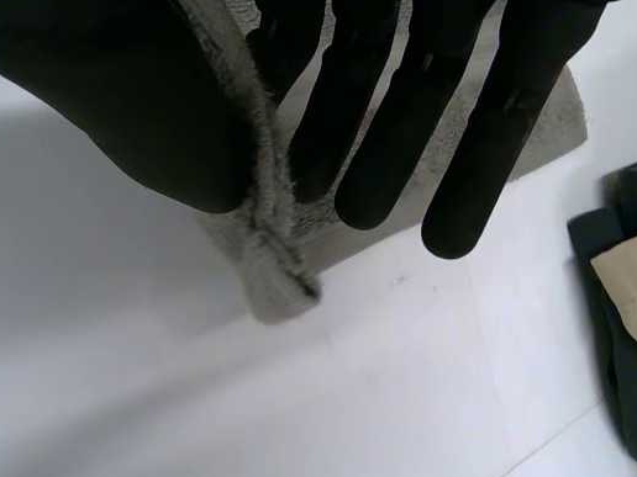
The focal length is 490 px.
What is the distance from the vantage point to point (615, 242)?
1.111ft

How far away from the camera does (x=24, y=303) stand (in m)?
0.167

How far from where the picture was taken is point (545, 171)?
341 millimetres

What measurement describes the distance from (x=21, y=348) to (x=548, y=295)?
308 millimetres

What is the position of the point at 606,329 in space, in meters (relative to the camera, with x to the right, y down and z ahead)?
(0.213, 0.068, 0.365)

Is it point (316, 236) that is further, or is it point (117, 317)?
point (316, 236)

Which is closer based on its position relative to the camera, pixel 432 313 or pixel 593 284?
pixel 432 313

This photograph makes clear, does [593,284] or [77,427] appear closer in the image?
[77,427]

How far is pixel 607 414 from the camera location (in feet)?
1.173

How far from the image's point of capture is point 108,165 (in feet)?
0.612

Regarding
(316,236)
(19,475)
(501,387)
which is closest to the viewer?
(19,475)

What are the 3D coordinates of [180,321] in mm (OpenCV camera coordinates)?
(-56, 34, 196)

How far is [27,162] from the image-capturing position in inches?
6.75

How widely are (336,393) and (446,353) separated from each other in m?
0.077

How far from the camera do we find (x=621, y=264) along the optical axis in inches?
12.37

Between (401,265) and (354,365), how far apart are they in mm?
60

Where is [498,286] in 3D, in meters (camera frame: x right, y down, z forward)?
(0.111, 0.030, 0.304)

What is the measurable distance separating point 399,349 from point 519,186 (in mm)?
145

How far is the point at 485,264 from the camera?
0.982ft

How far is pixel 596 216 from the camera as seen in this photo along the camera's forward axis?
0.348m

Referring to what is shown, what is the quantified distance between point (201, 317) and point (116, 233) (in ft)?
0.158

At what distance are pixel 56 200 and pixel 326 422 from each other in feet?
0.500

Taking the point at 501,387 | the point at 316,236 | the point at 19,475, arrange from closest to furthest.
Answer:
the point at 19,475, the point at 316,236, the point at 501,387
